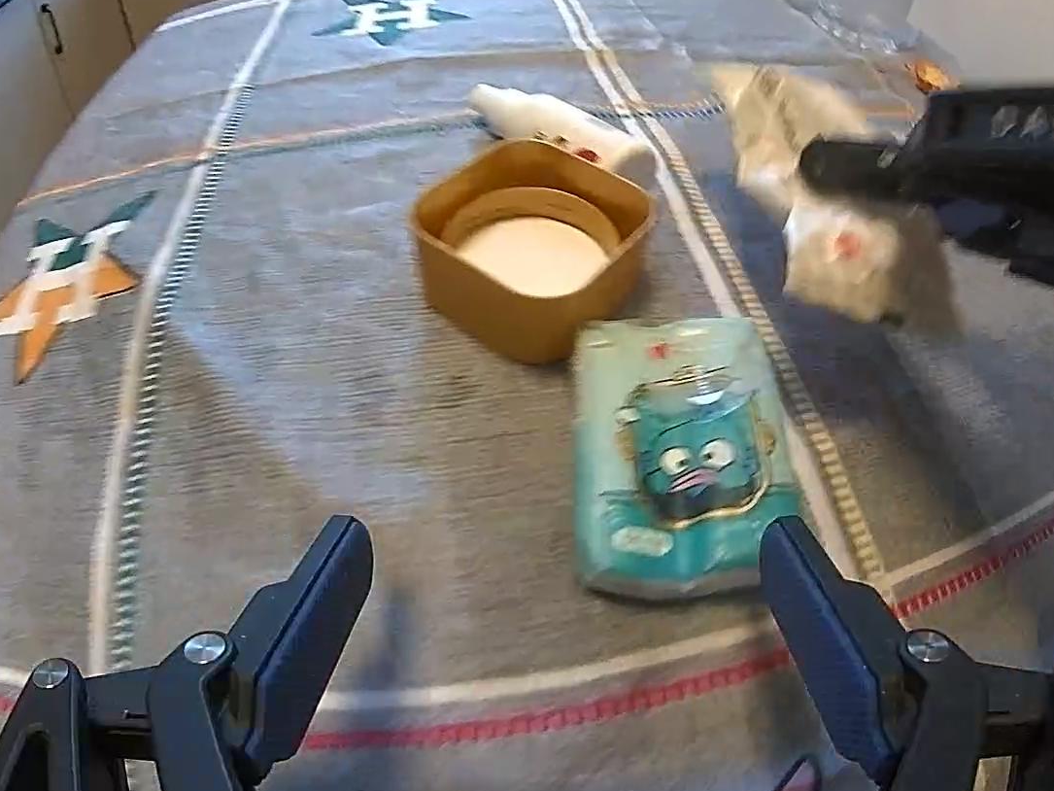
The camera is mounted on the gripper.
Going straight from the green packet at (681,429) to the grey patterned cloth at (244,372) covers 5.2 inches.
The green packet at (681,429) is roughly 2.1 inches across.
